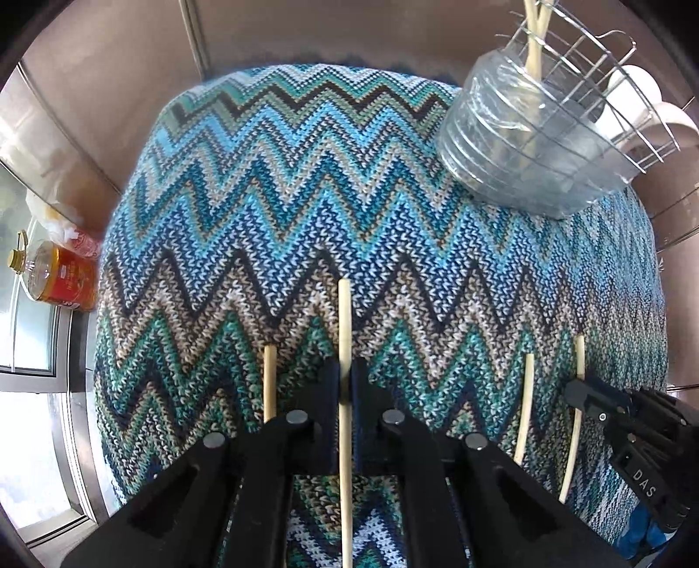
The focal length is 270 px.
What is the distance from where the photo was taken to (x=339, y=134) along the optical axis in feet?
0.55

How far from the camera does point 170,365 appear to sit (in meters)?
0.12

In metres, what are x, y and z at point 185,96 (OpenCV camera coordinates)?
(-0.151, -0.186, 0.167)

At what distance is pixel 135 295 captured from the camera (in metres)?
0.12

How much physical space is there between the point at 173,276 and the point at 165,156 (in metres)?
0.10

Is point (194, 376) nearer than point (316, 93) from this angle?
Yes

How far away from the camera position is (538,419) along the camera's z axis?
0.13 meters

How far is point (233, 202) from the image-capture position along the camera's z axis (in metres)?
0.15

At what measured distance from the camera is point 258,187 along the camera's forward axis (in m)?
0.15

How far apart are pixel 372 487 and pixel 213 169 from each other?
219mm

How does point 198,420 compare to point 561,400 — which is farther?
point 561,400

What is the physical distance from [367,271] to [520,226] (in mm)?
125

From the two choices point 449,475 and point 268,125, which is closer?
point 449,475

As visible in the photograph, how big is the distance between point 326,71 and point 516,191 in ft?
0.65

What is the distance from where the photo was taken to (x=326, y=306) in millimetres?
139

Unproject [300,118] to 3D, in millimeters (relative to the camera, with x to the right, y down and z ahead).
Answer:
(-34, -132, 169)

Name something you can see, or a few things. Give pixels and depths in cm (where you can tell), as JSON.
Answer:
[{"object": "zigzag cloth", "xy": [306, 210], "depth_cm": 15.0}, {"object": "wire utensil basket", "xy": [546, 144]}, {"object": "loose chopstick", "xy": [270, 382], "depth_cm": 12.4}, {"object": "oil bottle", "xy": [61, 280]}]

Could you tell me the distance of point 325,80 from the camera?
183 mm
